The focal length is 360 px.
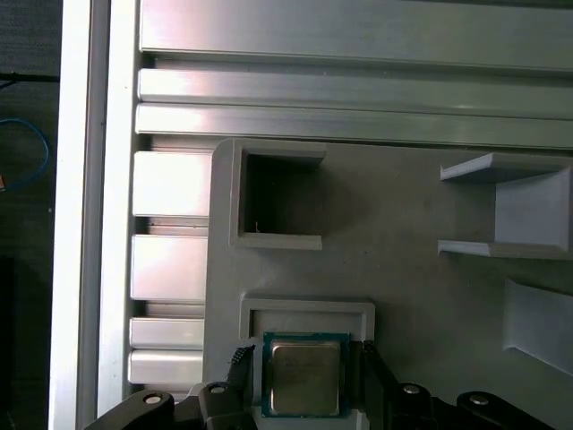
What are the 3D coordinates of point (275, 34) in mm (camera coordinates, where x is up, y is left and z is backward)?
(90, 6, -172)

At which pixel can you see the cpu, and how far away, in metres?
[304, 376], 0.149 metres

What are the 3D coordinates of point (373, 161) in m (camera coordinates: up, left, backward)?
(0.027, -0.041, -0.167)

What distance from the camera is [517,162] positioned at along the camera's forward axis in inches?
5.11

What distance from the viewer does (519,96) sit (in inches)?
6.94

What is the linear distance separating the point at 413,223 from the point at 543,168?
0.180 feet

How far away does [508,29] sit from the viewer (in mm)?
176

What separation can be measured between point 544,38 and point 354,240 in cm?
14.1

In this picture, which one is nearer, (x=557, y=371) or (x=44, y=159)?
(x=557, y=371)

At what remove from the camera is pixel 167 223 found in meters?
0.173

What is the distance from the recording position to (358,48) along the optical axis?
17.3 centimetres

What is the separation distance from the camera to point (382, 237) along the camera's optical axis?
0.545ft

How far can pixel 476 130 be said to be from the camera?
17.5 cm

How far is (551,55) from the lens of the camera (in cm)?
17.6

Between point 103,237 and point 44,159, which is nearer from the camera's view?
point 103,237

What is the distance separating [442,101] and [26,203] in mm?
1174

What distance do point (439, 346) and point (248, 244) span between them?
0.354 feet
